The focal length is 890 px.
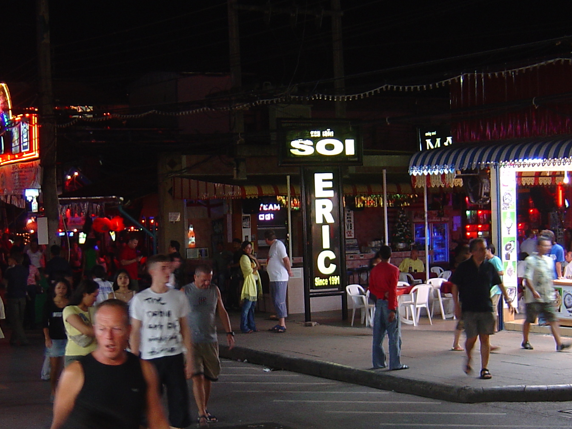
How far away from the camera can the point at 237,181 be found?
80.2ft

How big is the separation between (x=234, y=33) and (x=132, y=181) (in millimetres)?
8492

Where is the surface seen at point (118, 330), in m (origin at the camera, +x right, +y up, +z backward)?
(-0.91, -0.63, -4.79)

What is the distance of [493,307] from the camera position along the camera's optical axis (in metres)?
13.6

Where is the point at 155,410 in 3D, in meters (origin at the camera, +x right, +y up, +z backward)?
(-0.71, -1.07, -4.81)

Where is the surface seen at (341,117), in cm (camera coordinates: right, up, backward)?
(136, 240, -2249)

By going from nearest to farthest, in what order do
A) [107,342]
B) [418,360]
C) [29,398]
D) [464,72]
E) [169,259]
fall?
[107,342]
[169,259]
[29,398]
[418,360]
[464,72]

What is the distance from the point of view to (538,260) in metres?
14.8

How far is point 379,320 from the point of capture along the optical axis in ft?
43.2

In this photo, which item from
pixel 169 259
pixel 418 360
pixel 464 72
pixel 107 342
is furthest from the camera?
pixel 464 72

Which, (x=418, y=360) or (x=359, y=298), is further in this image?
(x=359, y=298)

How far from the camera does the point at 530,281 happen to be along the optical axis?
14.9m

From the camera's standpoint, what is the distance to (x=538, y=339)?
1667 cm

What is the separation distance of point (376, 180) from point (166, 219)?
286 inches

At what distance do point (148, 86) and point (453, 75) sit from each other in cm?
2079

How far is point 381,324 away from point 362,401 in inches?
66.4

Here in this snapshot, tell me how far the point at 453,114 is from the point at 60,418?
14199 mm

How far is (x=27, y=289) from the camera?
762 inches

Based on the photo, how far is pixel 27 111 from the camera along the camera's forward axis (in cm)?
2319

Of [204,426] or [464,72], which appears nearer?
[204,426]

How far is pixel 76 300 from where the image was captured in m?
9.56

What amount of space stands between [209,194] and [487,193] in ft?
26.1

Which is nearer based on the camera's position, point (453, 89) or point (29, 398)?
point (29, 398)
